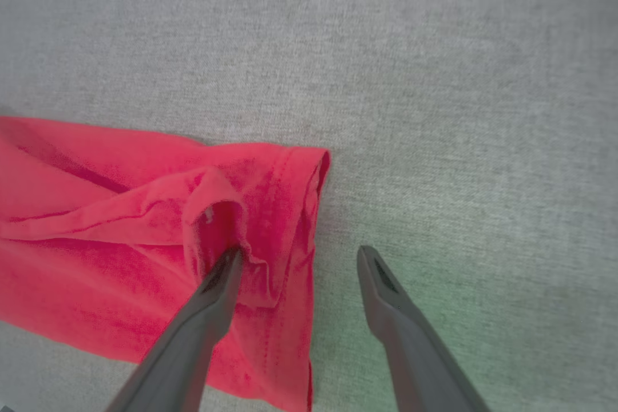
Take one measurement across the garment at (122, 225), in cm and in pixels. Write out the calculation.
Actual size ≈ 11.8 cm
Opposite edges: (107, 356), (134, 131)
Size in the image = √((134 − 107)² + (356 − 131)²) = 227 px
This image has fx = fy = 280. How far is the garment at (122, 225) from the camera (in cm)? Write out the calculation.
Distance from the camera = focal length × actual size / size in the image = 280 × 11.8 / 227 = 14.6 cm
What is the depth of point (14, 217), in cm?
15.4
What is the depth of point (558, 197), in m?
0.108
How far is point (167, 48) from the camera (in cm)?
16.0
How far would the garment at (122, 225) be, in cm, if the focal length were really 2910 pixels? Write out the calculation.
Distance from the camera = focal length × actual size / size in the image = 2910 × 11.8 / 227 = 151.3 cm
